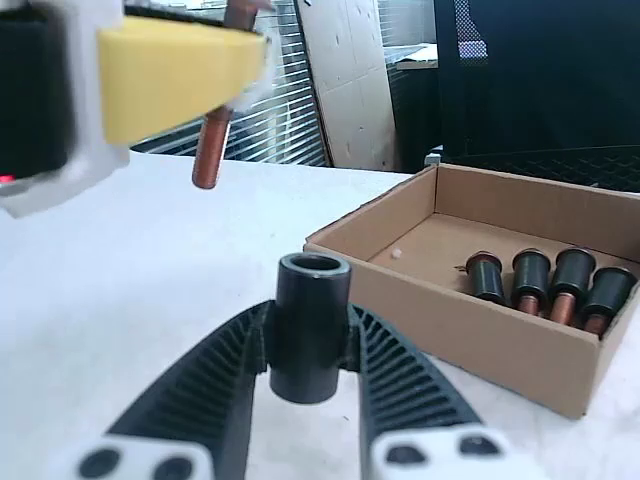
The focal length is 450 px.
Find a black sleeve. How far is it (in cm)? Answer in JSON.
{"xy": [311, 324], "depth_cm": 12.1}
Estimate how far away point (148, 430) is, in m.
0.081
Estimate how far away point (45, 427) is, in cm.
23.8
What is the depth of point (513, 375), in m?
0.231
